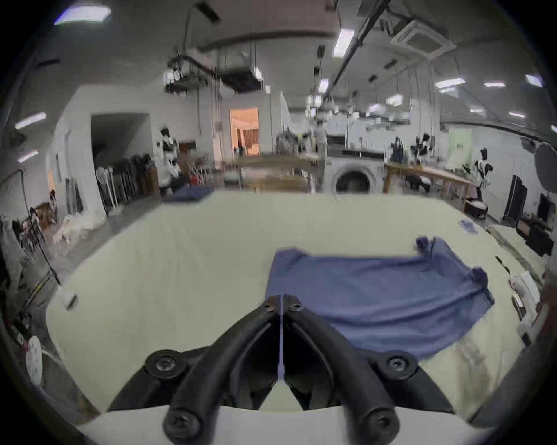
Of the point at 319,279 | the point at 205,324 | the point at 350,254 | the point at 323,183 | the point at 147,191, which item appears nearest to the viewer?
the point at 205,324

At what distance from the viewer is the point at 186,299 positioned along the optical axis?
295mm

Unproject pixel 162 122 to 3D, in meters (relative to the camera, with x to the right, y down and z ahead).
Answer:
(-3.471, -2.992, 3.543)

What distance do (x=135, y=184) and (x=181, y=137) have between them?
2248 millimetres

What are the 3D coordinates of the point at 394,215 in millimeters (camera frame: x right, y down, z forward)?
(548, -34, 664)

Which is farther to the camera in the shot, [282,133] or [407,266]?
[282,133]

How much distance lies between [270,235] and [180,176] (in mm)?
3562

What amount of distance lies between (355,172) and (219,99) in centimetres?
638.6

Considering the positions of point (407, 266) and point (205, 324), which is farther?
point (407, 266)

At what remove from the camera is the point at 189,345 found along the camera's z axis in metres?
0.21

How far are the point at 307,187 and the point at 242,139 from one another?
17.510 feet

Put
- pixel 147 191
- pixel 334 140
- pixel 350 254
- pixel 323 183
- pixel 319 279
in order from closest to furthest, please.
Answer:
pixel 319 279 → pixel 350 254 → pixel 323 183 → pixel 147 191 → pixel 334 140

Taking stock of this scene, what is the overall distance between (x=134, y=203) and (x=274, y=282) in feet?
14.05

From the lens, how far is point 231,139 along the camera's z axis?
586.8 cm

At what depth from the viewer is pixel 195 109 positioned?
4.66 metres

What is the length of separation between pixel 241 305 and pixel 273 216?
0.42 meters

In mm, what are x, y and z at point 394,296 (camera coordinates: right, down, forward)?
(263, 169, 294)

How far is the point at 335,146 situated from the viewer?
4.379 feet

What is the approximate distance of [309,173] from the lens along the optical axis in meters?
1.74

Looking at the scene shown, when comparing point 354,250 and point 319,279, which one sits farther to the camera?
point 354,250

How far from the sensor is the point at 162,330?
21.8 cm

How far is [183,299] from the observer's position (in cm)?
29.1

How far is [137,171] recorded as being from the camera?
3.18 m
